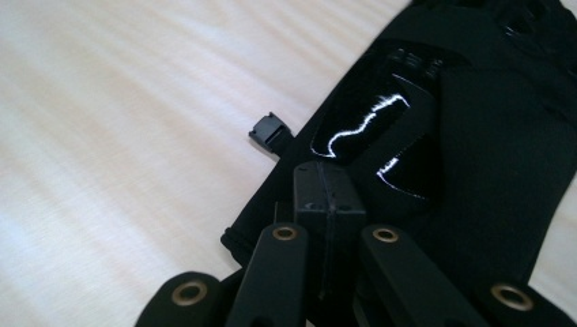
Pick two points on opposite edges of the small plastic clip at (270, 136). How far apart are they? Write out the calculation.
Real size ≈ 1.3 cm
Edge pixels: (263, 146), (282, 121)
Size in the image = √((282 − 263)² + (146 − 121)²) = 31 px
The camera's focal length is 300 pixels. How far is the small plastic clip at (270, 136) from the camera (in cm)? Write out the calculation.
Distance from the camera = focal length × real size / size in the image = 300 × 1.3 / 31 = 12.6 cm
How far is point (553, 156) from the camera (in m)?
0.117
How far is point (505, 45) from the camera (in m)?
0.150
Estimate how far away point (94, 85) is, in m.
0.133
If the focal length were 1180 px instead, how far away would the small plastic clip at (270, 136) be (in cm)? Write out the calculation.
Distance from the camera = focal length × real size / size in the image = 1180 × 1.3 / 31 = 49.5 cm
